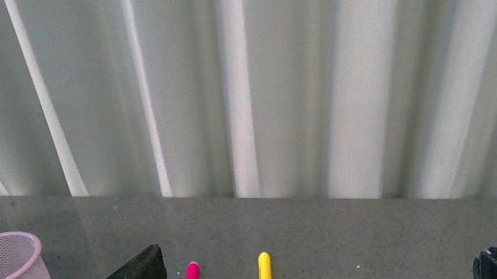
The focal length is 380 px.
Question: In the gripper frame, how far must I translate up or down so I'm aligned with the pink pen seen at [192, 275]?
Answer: Down 11.1 inches

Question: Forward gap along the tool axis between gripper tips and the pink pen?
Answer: 10.8 inches

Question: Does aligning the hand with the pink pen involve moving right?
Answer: No

